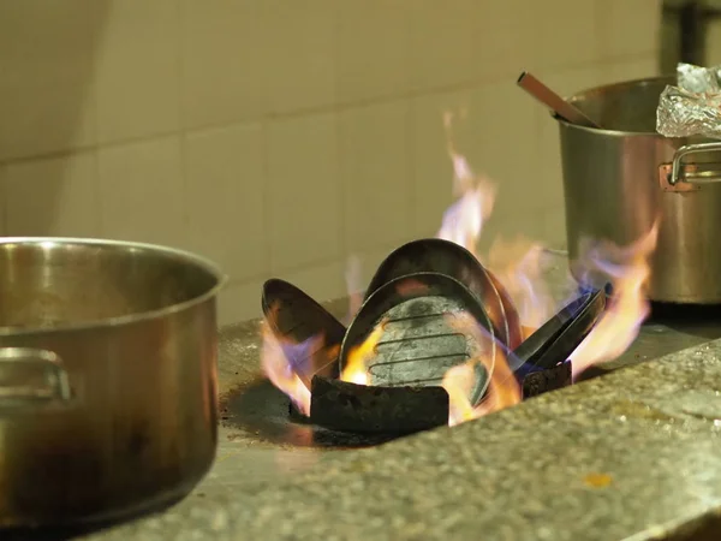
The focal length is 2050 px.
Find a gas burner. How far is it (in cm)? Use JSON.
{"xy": [418, 343], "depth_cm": 221.5}
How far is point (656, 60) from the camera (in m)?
3.29
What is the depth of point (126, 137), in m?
2.60
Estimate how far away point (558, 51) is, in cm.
312.0
